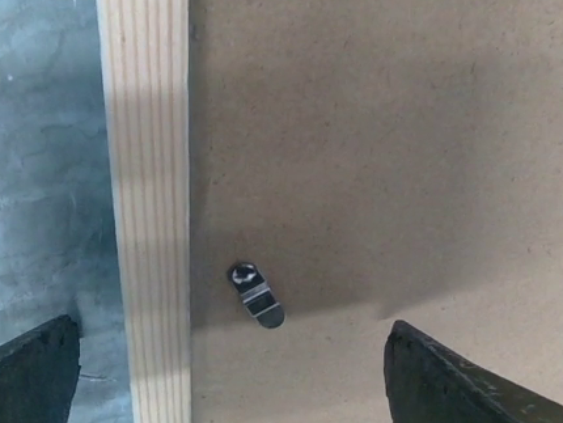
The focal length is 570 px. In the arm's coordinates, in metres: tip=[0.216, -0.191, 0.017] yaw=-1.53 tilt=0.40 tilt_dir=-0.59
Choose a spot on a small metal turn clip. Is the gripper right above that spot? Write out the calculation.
Small metal turn clip: at (257, 295)
Spot straight below the gripper: (226, 314)
Error right in the picture ≈ 0.007 m
Error up in the picture ≈ 0.008 m
Picture right, in the arm's axes = (cos(yaw), sin(yaw)) = (cos(-1.53), sin(-1.53)) = (0.041, -0.999)
Picture up, in the arm's axes = (-sin(yaw), cos(yaw)) = (0.999, 0.041)
Move = error right × picture right + error up × picture up = 0.007 × (0.041, -0.999) + 0.008 × (0.999, 0.041) = (0.008, -0.007) m
New position = tip + move = (0.216, -0.191) + (0.008, -0.007) = (0.224, -0.198) m
Length of the move = √(0.008² + (-0.007)²) = 0.011 m
Lined up (within 0.02 m)? 0.011 < 0.02, so yes
